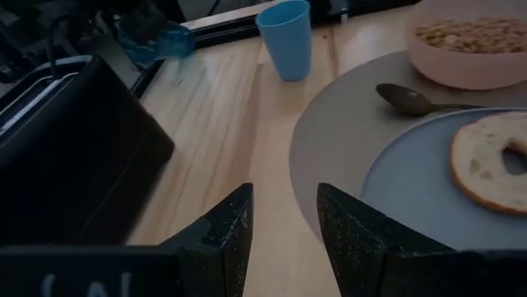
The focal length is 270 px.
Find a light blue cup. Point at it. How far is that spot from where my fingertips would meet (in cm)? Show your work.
Where the fingertips would meet: pixel (290, 197), depth ≈ 11.0 cm
Light blue cup: pixel (293, 40), depth ≈ 37.1 cm
Ahead = object depth - fingertip depth = 37.1 - 11.0 = 26.1 cm
Right of the fingertips ≈ 2.9 cm
Down from the fingertips ≈ -17.4 cm
Straight-line distance = √(ahead² + right² + down²) = √(26.1² + 2.9² + (-17.4)²) = 31.5 cm
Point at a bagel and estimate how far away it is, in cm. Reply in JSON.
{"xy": [496, 133], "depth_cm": 25.2}
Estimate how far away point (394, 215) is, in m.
0.245
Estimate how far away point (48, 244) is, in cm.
24.1
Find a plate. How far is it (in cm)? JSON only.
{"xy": [410, 190], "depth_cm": 25.7}
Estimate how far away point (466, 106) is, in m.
0.305
